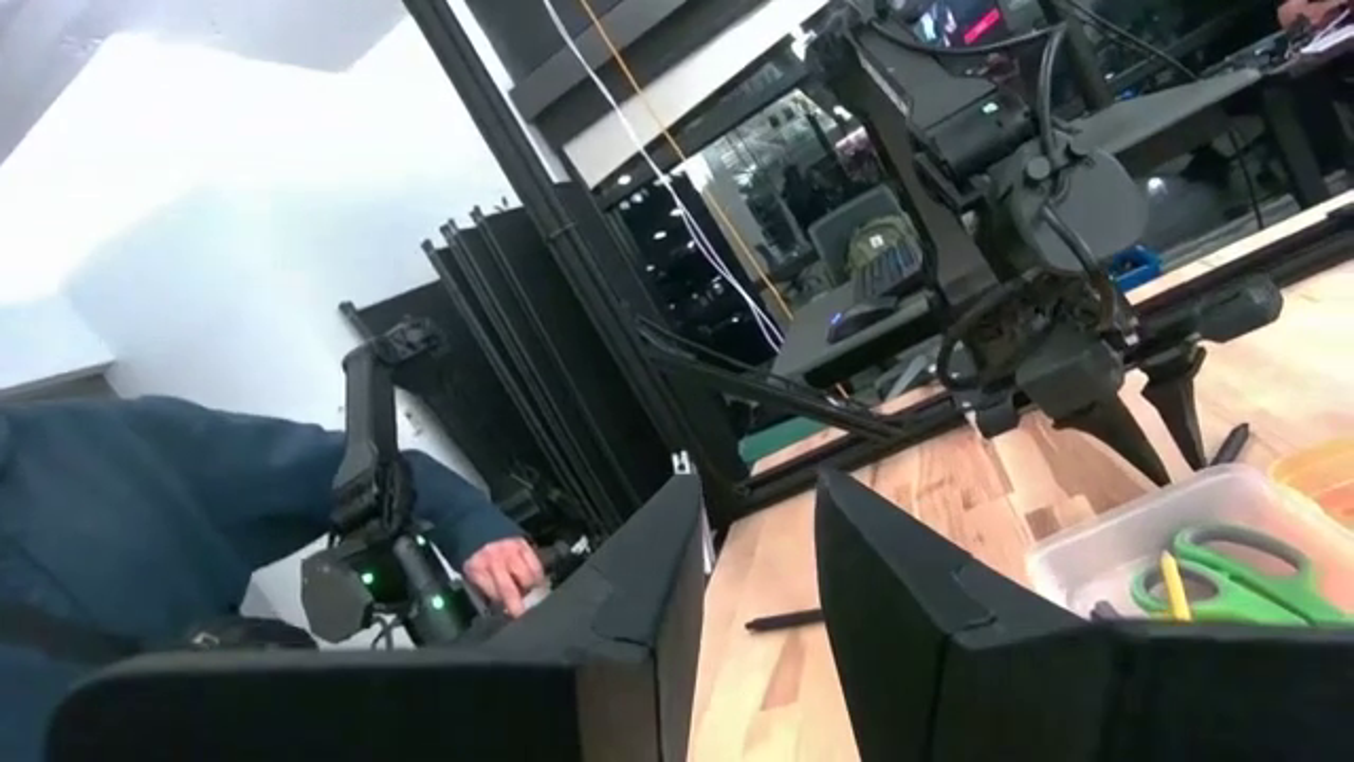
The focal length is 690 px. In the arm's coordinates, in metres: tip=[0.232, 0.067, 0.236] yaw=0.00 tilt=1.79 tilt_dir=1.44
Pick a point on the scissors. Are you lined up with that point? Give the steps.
Scissors: pixel (1257, 595)
Spot straight below the gripper: below the picture
Error right in the picture ≈ 0.172 m
Error up in the picture ≈ 0.212 m
Picture right, in the arm's axes = (cos(yaw), sin(yaw)) = (cos(0.00), sin(0.00)) = (1.000, 0.000)
Picture up, in the arm's axes = (-sin(yaw), cos(yaw)) = (0.000, 1.000)
Move = error right · picture right + error up · picture up = 0.172 · (1.000, 0.000) + 0.212 · (0.000, 1.000) = (0.172, 0.212) m
New position = tip + move = (0.232, 0.067) + (0.172, 0.212) = (0.404, 0.279) m
Length of the move = √(0.172² + 0.212²) = 0.273 m
Lined up (within 0.02 m)? 0.273 ≥ 0.02, so no
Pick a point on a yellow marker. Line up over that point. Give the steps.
Yellow marker: pixel (1177, 602)
Spot straight below the gripper: below the picture
Error right in the picture ≈ 0.141 m
Error up in the picture ≈ 0.222 m
Picture right, in the arm's axes = (cos(yaw), sin(yaw)) = (cos(0.00), sin(0.00)) = (1.000, 0.000)
Picture up, in the arm's axes = (-sin(yaw), cos(yaw)) = (0.000, 1.000)
Move = error right · picture right + error up · picture up = 0.141 · (1.000, 0.000) + 0.222 · (0.000, 1.000) = (0.141, 0.222) m
New position = tip + move = (0.232, 0.067) + (0.141, 0.222) = (0.373, 0.289) m
Length of the move = √(0.141² + 0.222²) = 0.263 m
Lined up before moving (within 0.02 m)? 0.263 ≥ 0.02, so no
